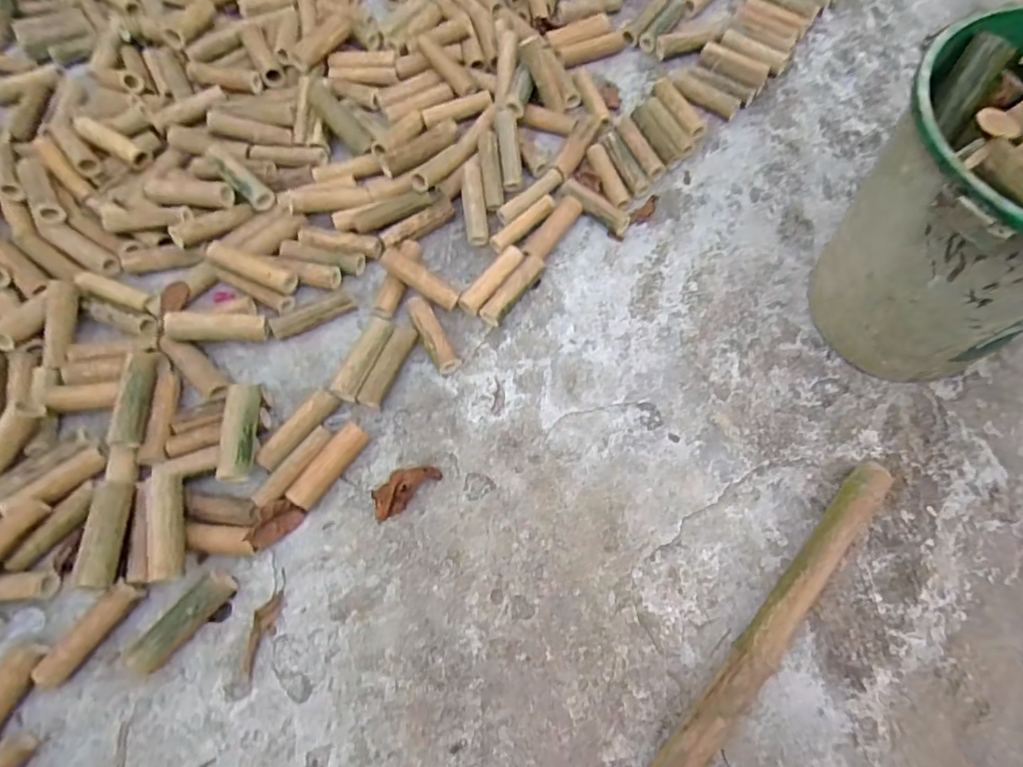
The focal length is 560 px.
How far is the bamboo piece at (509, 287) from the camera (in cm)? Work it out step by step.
Endpoints: (541, 258), (485, 322)
Actual size ≈ 19.2 cm
Apparent size = √((541 - 485)² + (322 - 258)²) = 85 px
Distance = focal length · actual size / apparent size = 560 · 19.2 / 85 = 126.5 cm
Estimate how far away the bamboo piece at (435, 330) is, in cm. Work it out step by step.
Endpoints: (412, 296), (451, 371)
Actual size ≈ 18.4 cm
Apparent size = √((451 - 412)² + (371 - 296)²) = 85 px
Distance = focal length · actual size / apparent size = 560 · 18.4 / 85 = 121.2 cm
